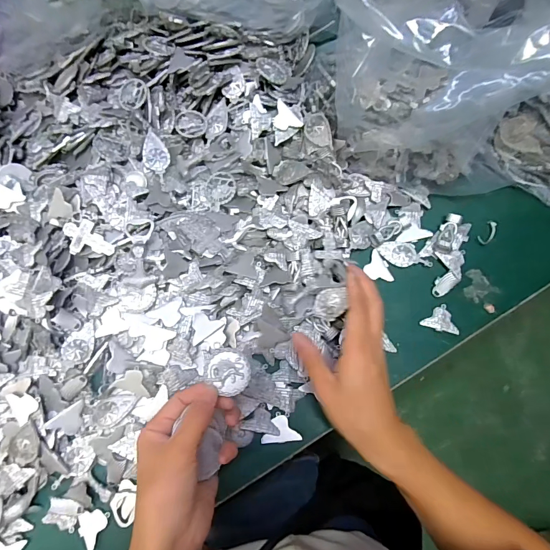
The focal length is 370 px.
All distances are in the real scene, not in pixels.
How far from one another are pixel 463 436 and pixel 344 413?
86.1 cm

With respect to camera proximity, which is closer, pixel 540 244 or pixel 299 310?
pixel 299 310

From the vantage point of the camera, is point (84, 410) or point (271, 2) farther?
point (271, 2)

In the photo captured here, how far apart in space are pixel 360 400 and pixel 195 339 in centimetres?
15.8

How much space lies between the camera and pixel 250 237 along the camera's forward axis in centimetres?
38.2

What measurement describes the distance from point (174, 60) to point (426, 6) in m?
0.275

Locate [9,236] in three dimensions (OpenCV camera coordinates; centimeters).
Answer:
(-25.9, -3.7, 34.8)

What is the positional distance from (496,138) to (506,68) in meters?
0.069

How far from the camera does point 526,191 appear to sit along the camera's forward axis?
0.419 metres

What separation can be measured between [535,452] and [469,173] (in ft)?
3.309

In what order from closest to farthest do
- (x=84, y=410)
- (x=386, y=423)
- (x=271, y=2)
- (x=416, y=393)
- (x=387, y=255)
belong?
(x=386, y=423) → (x=84, y=410) → (x=387, y=255) → (x=271, y=2) → (x=416, y=393)

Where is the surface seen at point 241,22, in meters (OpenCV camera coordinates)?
(-0.037, -0.264, 0.403)

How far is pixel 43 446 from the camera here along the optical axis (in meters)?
0.308

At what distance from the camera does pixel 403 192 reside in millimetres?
415

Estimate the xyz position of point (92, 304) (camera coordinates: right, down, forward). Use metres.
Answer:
(-0.175, 0.029, 0.343)

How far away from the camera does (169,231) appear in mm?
382

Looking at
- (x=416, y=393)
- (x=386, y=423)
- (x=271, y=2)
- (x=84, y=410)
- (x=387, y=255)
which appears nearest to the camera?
(x=386, y=423)

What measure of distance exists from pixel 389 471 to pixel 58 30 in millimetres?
559

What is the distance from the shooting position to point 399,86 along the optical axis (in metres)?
0.398

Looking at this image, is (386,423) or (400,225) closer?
(386,423)

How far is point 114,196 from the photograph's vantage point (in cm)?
36.6

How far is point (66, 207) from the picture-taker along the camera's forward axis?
0.353m

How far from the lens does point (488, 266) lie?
39.3cm
